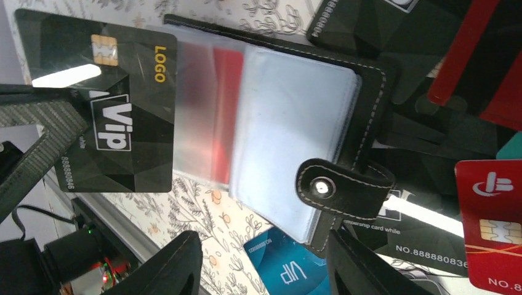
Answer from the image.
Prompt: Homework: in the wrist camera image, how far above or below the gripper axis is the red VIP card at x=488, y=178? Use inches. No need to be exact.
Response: up: 1 inch

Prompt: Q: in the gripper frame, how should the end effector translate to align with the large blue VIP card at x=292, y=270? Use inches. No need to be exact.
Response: right: 1 inch; down: 3 inches

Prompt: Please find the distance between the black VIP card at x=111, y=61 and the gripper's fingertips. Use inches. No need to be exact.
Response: about 4 inches

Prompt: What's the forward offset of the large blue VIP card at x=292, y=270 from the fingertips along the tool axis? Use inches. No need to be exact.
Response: about 2 inches

